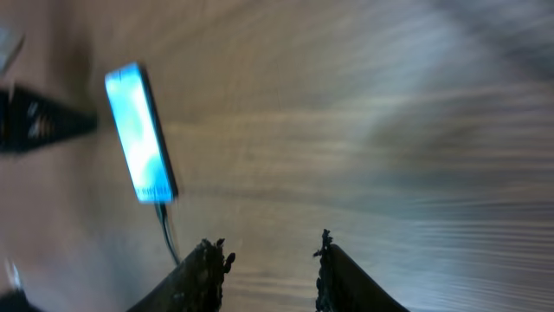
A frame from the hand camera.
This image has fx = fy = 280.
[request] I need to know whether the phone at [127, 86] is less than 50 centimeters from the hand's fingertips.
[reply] Yes
